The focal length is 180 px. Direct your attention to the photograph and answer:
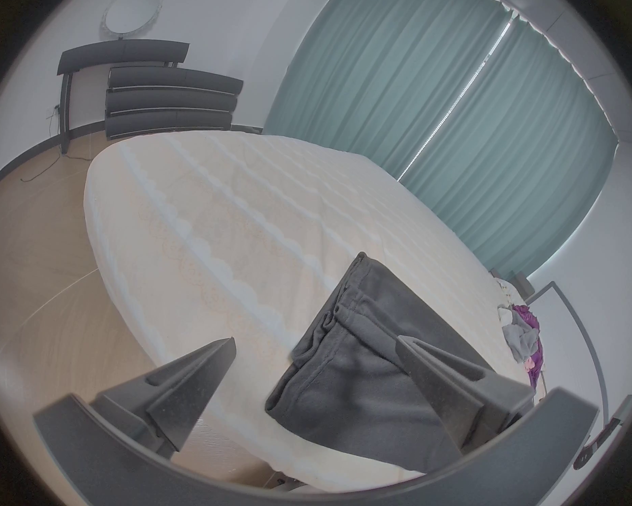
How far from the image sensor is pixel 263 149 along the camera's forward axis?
34.3 centimetres

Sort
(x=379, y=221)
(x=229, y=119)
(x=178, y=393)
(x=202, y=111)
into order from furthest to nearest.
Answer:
1. (x=229, y=119)
2. (x=202, y=111)
3. (x=379, y=221)
4. (x=178, y=393)

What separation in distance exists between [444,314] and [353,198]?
304 millimetres

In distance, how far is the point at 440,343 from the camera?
0.184 meters

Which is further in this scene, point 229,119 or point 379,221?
point 229,119

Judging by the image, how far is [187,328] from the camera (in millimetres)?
96

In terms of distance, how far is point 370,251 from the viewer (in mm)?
267

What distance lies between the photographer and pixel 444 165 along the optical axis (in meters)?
1.179

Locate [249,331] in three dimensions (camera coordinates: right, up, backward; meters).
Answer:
(-0.047, -0.056, -0.115)

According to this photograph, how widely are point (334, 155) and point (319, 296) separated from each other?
2.292ft

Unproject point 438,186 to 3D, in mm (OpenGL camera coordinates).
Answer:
(1059, 575, -1278)

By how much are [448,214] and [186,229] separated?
1792mm

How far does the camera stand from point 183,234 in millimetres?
134

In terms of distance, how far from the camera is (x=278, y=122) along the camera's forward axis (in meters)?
1.742

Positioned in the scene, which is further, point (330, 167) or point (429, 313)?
point (330, 167)

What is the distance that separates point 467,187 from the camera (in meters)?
1.149

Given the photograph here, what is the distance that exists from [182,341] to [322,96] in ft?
6.864

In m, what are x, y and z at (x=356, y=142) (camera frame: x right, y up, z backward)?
(0.381, 1.046, -1.473)

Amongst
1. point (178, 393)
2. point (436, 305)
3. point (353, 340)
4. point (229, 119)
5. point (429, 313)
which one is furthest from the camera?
point (229, 119)

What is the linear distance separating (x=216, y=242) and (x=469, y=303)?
1.850 ft

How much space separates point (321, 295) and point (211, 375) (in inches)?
4.62

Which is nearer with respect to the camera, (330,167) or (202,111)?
(330,167)

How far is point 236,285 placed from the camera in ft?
0.432
